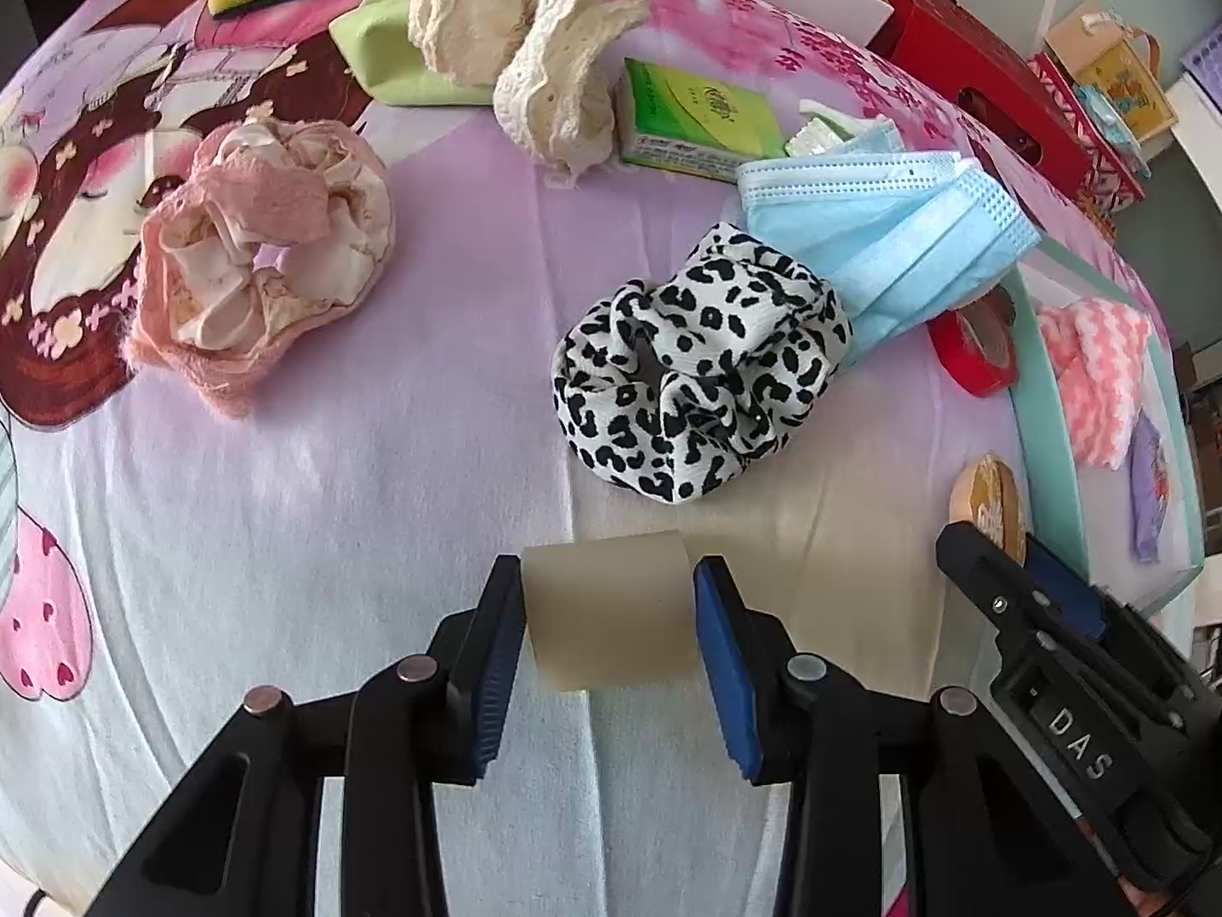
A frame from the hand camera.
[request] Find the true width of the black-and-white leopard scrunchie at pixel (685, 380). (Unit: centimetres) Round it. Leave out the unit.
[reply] 5
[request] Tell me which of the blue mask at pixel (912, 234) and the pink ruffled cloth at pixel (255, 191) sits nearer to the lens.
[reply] pink ruffled cloth
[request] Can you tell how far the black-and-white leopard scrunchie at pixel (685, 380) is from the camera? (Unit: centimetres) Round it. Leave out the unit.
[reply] 12
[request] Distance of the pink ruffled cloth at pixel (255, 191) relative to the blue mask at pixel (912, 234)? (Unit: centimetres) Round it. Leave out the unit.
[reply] 18
